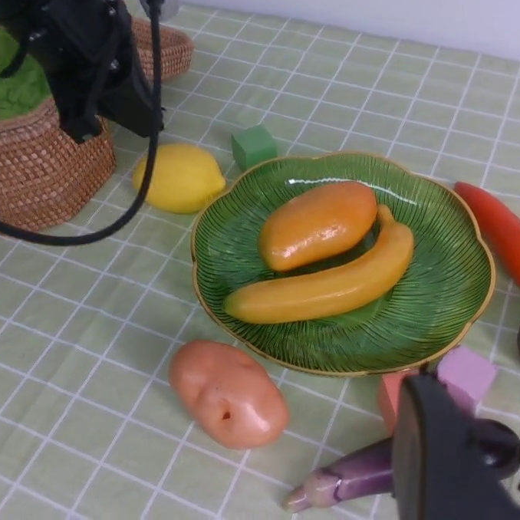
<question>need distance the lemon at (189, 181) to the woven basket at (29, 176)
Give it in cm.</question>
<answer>around 14.3cm</answer>
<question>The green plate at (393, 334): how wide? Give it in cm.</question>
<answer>around 24.8cm</answer>
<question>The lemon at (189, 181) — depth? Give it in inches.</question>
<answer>around 25.4in</answer>
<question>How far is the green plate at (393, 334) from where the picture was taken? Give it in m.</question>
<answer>around 0.574m</answer>
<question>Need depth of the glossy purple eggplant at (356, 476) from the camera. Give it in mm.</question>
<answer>around 468mm</answer>
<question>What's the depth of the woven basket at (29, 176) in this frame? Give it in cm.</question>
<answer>around 61.4cm</answer>
